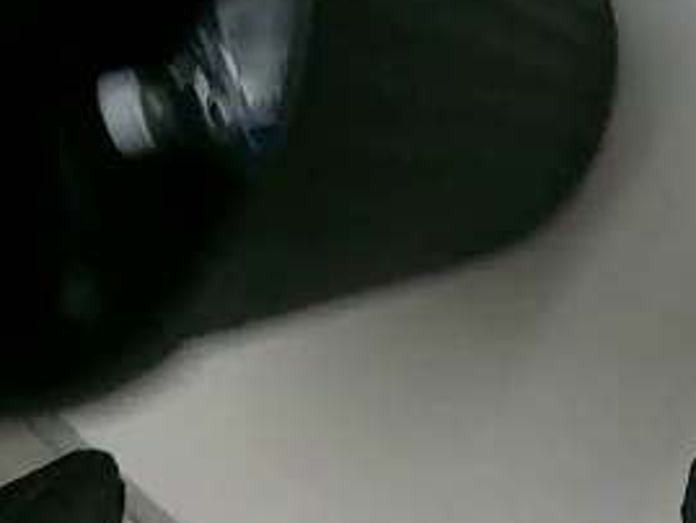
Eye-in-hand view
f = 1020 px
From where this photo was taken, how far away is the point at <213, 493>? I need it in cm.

Around 58.8 centimetres.

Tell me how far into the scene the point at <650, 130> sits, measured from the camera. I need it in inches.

The camera is 17.4 inches from the point at <650, 130>.

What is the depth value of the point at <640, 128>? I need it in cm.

44.4 centimetres or so.

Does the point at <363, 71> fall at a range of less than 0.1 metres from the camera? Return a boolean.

false

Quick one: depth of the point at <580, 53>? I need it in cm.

It's 38.3 centimetres away.

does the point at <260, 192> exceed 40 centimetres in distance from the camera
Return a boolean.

false

